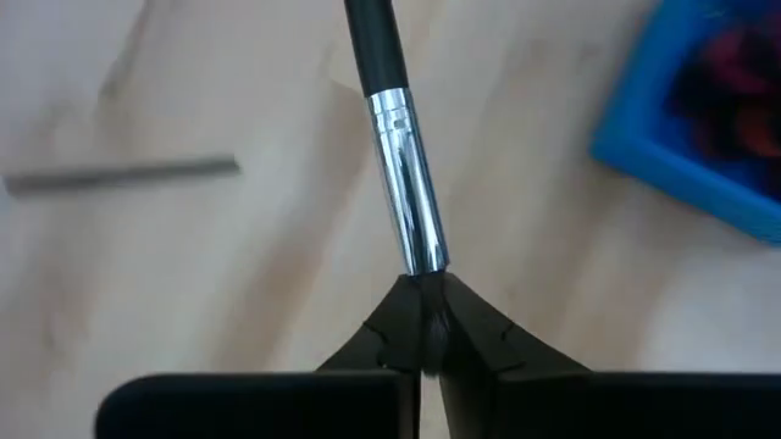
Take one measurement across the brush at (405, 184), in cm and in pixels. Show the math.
True size ≈ 1.1 cm
Endpoints: (386, 189), (430, 179)
Apparent size = √((430 - 386)² + (189 - 179)²) = 45 px
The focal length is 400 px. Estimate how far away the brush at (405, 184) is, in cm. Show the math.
Depth = focal length × true size / apparent size = 400 × 1.1 / 45 = 9.8 cm
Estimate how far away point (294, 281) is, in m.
0.193
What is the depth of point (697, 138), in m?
0.204
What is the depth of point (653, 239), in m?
0.207
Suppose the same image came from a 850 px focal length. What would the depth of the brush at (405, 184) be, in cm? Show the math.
Depth = focal length × true size / apparent size = 850 × 1.1 / 45 = 20.8 cm
